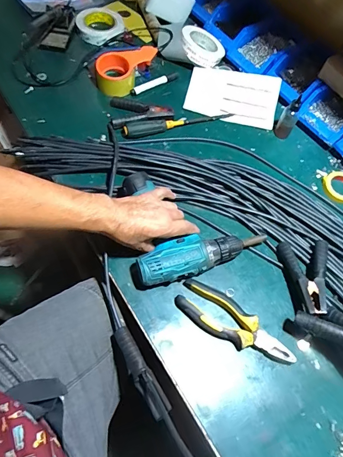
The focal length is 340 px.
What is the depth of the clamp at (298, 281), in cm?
58.2
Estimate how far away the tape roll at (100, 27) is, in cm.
87.4
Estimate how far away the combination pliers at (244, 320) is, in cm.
54.1
